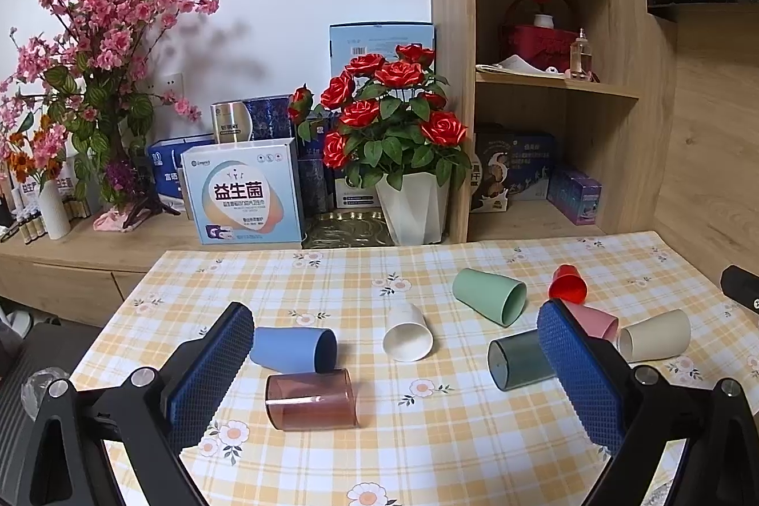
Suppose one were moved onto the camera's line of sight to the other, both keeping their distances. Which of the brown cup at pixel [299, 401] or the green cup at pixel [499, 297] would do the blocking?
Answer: the brown cup
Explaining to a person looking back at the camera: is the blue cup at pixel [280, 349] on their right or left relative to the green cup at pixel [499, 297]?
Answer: right
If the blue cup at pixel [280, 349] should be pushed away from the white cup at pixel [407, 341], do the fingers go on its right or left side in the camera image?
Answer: right
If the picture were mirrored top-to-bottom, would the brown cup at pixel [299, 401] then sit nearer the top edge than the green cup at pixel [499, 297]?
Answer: yes
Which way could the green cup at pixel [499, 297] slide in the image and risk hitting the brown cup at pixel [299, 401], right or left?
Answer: left
